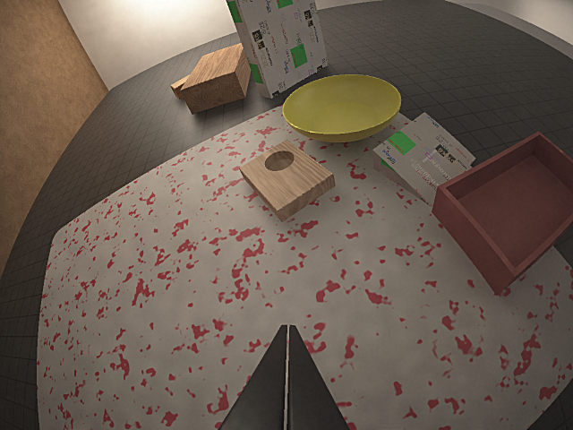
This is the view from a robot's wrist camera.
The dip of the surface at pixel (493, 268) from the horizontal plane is 90 degrees.
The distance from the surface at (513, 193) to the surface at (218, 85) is 13.8 inches.
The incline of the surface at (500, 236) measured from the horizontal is 0 degrees.
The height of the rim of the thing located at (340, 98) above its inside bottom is 0.9 inches.
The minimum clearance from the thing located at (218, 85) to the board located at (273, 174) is 6.0 inches.
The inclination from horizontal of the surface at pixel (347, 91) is 41 degrees.
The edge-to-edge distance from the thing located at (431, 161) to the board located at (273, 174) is 1.4 inches.
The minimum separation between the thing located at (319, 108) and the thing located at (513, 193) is 2.9 inches.
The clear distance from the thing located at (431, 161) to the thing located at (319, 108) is 0.4 inches.
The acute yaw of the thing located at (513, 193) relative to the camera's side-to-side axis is 20 degrees.
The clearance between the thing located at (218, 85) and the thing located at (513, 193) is 11.2 inches.
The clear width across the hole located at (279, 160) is 1.0 inches.
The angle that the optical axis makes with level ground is 49 degrees.
